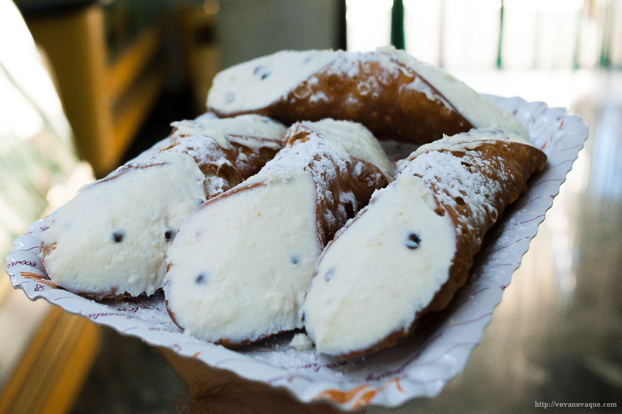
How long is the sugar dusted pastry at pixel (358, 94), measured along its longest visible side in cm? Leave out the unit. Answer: 16.0
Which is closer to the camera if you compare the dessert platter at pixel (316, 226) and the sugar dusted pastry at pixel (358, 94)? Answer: dessert platter
